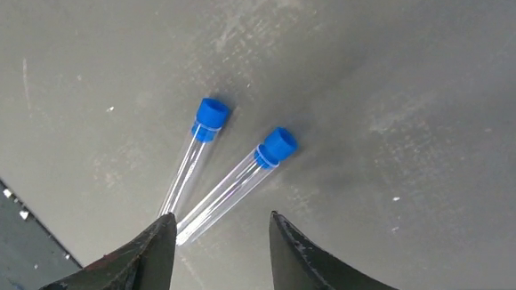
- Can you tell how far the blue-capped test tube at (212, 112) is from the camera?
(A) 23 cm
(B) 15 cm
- (B) 15 cm
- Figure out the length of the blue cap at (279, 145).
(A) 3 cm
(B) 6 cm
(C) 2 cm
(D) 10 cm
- (C) 2 cm
